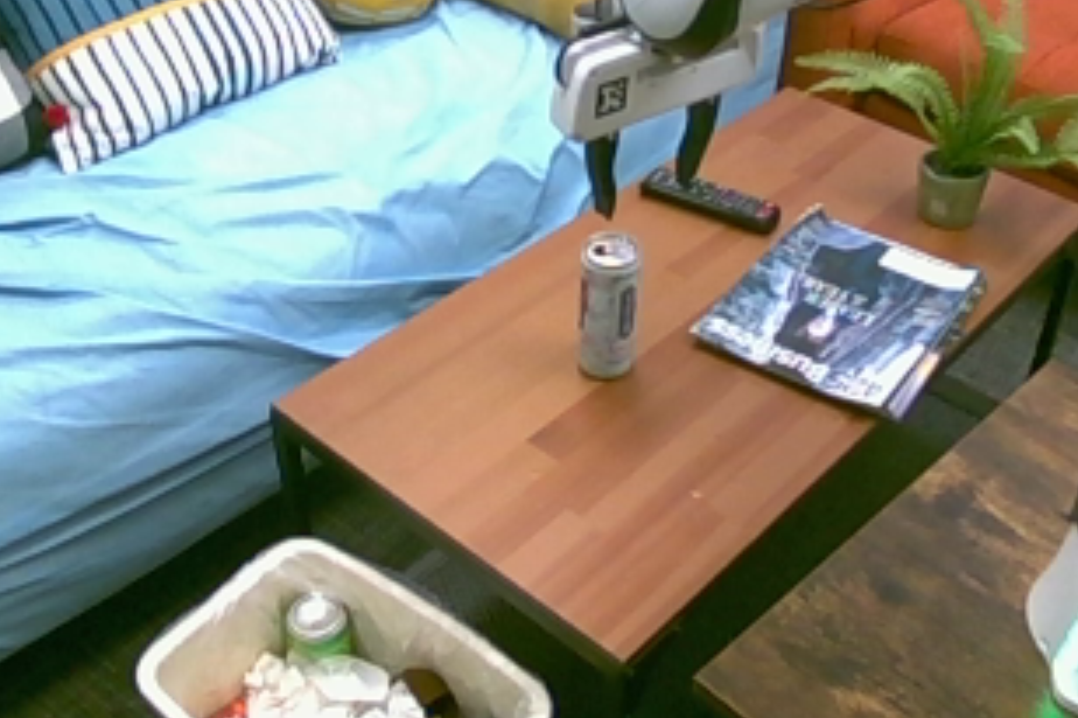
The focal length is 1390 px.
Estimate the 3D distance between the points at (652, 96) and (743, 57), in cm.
9.7
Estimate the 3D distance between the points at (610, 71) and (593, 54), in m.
0.021
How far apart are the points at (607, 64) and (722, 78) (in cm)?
13.5
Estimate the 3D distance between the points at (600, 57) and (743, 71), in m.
0.165
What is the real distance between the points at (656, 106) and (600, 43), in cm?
8.5
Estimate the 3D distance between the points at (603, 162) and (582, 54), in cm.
11.1
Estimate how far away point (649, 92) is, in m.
1.123
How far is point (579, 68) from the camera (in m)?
1.073
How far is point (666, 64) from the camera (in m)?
1.121
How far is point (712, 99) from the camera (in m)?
1.185
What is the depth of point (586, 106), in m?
1.088
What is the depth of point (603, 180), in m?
1.167
